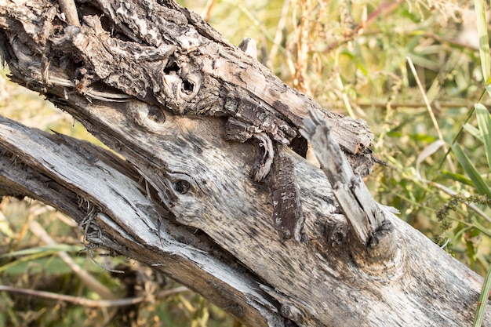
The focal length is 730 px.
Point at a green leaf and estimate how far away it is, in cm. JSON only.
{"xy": [456, 177], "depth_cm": 69.4}
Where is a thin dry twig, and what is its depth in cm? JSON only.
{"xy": [430, 111], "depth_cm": 74.4}
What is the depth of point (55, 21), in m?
0.530
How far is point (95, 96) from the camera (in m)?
0.546
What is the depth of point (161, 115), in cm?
56.3
